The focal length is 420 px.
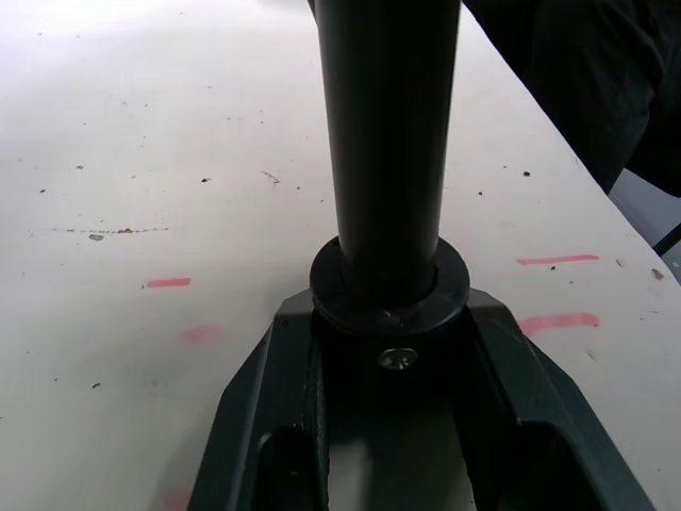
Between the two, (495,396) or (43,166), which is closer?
(495,396)

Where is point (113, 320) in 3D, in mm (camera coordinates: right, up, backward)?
(-56, -16, -103)

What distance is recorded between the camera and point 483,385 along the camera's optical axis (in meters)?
0.07

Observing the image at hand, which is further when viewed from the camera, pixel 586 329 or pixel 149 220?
pixel 149 220

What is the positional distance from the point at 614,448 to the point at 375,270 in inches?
1.65

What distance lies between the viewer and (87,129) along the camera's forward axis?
0.531 feet

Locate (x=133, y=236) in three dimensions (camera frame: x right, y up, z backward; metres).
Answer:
(-0.060, 0.006, -0.122)

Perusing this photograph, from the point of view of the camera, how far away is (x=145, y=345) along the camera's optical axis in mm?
98

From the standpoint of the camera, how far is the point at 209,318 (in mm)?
102

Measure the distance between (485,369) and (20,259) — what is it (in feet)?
0.41

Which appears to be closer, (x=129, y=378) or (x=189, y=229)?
(x=129, y=378)

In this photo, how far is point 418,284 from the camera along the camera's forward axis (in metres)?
0.07

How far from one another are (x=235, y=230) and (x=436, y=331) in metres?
0.07

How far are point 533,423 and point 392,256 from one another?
0.101 feet

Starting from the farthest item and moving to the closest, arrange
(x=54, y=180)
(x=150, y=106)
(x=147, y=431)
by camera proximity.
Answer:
1. (x=150, y=106)
2. (x=54, y=180)
3. (x=147, y=431)

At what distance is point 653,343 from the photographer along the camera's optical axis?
0.320 feet

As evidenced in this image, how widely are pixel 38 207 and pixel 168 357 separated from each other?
0.255ft

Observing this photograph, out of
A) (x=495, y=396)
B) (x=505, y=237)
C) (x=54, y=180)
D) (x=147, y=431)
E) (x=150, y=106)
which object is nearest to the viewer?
(x=495, y=396)

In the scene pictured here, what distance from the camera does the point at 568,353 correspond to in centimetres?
9.6

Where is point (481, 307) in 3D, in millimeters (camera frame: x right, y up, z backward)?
(26, -9, -76)

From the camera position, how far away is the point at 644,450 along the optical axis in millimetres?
81

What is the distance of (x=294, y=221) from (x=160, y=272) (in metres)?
0.04

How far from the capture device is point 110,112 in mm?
170
